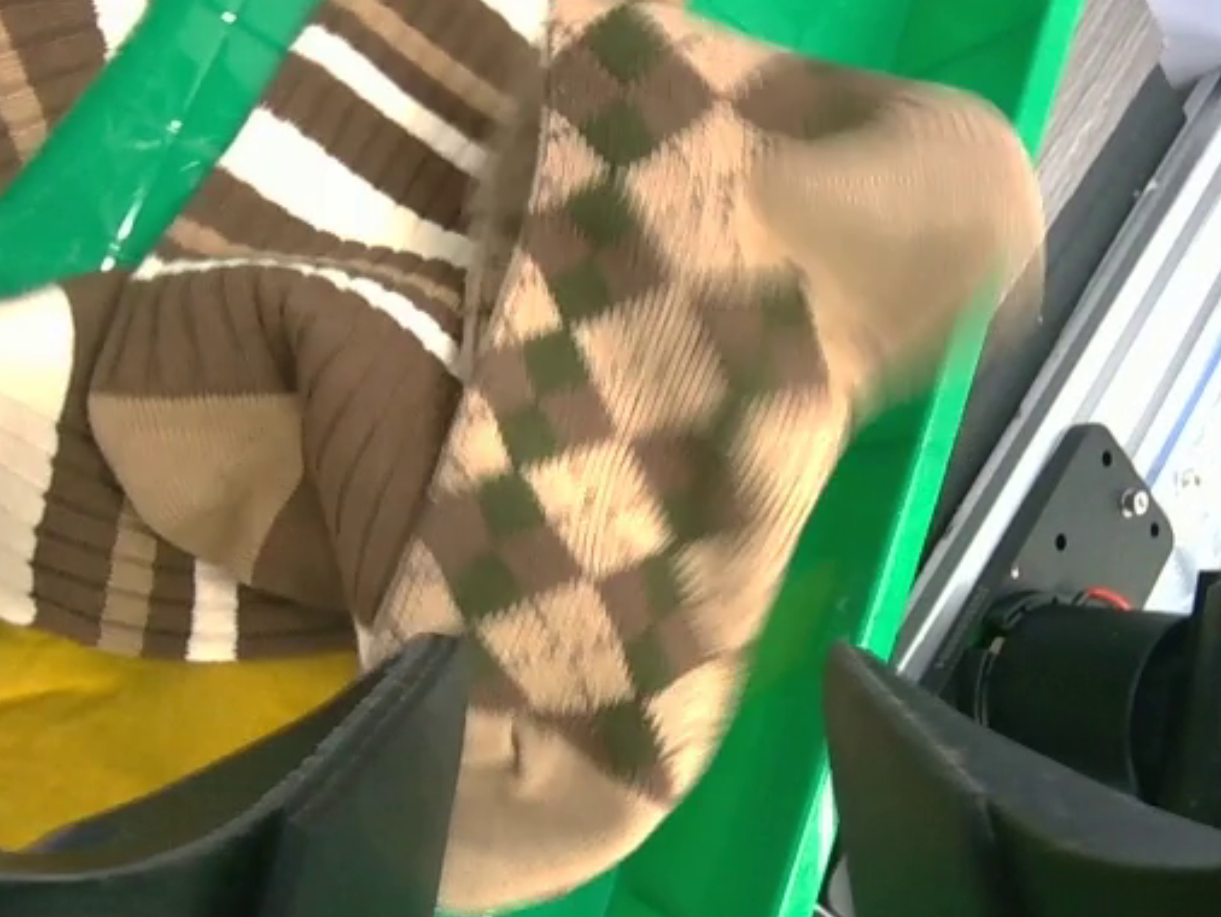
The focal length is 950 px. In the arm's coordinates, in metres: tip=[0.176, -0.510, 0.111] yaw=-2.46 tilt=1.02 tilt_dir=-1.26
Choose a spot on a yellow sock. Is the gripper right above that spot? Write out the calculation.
Yellow sock: pixel (13, 749)
Spot straight below the gripper: (601, 658)
Gap right in the image: about -0.086 m
Gap up in the image: about -0.016 m
Image right, in the arm's axes = (cos(yaw), sin(yaw)) = (cos(-2.46), sin(-2.46)) = (-0.777, -0.630)
Image up, in the arm's axes = (-sin(yaw), cos(yaw)) = (0.630, -0.777)
Move = gap right * image right + gap up * image up = -0.086 * (-0.777, -0.630) + (-0.016) * (0.630, -0.777) = (0.057, 0.067) m
New position = tip + move = (0.176, -0.510) + (0.057, 0.067) = (0.233, -0.443) m
Length of the move = sqrt(0.057^2 + 0.067^2) = 0.088 m
Lined up (within 0.02 m)? 0.088 >= 0.02, so no
